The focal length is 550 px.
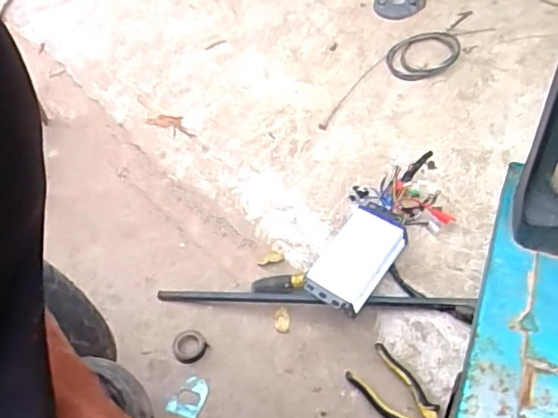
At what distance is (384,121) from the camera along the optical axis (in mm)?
1045

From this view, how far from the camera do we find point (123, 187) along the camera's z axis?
117.3cm

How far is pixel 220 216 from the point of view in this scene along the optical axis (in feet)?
3.45

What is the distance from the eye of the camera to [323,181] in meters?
1.00

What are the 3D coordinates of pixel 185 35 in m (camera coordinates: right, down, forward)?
(-0.226, -0.423, 1.372)

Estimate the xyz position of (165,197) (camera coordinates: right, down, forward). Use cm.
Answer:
(-22.1, -2.2, 111.4)

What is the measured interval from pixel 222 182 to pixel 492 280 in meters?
0.90

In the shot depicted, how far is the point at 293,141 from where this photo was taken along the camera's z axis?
1.07m

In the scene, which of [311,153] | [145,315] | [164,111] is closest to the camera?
[145,315]

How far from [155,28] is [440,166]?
0.84 m

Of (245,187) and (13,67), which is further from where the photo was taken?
(245,187)

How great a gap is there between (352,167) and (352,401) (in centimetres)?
41.3

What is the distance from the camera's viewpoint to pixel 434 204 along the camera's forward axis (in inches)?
35.18

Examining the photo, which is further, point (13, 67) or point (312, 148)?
point (312, 148)

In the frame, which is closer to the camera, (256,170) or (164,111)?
(256,170)

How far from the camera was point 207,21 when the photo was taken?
1389 millimetres

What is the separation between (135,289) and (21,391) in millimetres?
768

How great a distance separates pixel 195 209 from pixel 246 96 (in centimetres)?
29.3

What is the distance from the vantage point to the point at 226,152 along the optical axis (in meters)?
1.13

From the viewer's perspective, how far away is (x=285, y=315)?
897mm

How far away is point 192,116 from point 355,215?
0.50m

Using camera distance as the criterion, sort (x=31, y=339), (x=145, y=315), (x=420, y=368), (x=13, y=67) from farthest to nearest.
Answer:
(x=145, y=315) → (x=420, y=368) → (x=31, y=339) → (x=13, y=67)

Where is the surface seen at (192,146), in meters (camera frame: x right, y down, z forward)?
(-0.179, -0.130, 1.171)
